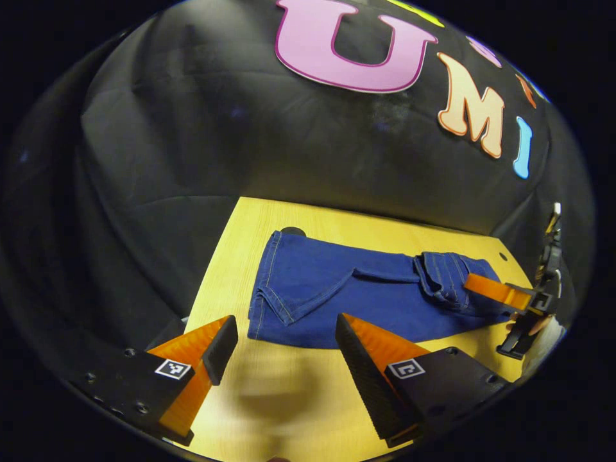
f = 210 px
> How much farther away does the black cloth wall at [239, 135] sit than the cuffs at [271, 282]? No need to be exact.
2 inches.
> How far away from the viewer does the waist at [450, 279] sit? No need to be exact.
12 inches.
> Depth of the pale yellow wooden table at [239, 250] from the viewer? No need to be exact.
14 inches.
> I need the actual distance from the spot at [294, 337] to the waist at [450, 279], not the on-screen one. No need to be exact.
12 inches.
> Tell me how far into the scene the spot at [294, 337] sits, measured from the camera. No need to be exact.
9 inches.
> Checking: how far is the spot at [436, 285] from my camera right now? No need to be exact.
12 inches.
